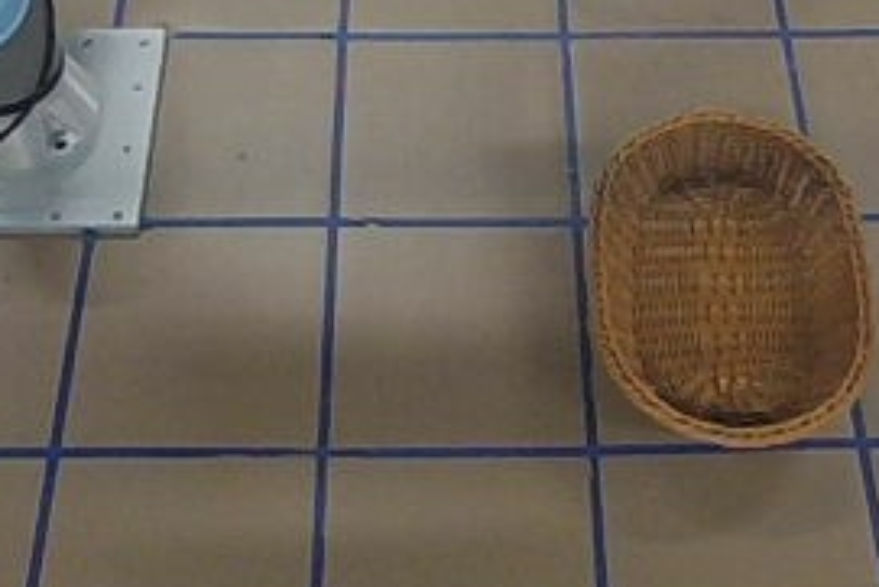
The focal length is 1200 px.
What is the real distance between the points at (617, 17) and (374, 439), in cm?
55.2
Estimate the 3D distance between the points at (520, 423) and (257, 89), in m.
0.464
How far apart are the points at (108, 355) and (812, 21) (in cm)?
81.6
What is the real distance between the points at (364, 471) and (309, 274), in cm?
20.9
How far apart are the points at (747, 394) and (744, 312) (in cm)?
8.1
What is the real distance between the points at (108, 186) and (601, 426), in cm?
53.6
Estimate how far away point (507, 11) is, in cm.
131.3
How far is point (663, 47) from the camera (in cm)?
129.1
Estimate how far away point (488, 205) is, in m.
1.190
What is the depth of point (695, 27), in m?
1.301
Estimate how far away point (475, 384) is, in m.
1.095
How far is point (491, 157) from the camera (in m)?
1.220
